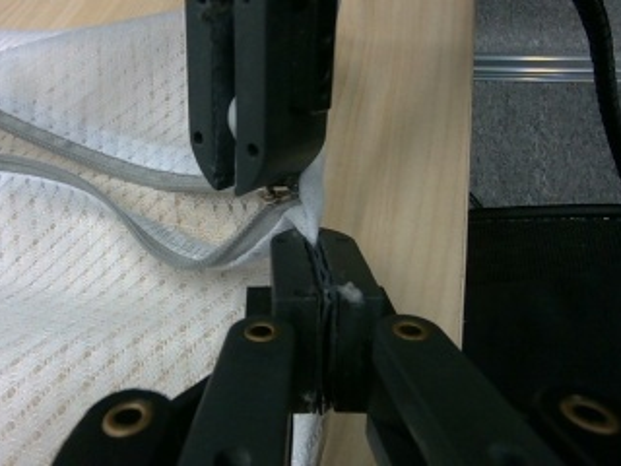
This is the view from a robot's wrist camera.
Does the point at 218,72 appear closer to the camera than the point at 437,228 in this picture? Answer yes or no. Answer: Yes.
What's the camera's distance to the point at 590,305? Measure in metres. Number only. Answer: 0.162
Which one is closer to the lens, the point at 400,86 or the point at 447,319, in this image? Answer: point at 447,319
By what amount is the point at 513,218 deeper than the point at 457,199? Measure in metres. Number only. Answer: 0.095
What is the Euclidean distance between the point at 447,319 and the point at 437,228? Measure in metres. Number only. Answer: 0.027
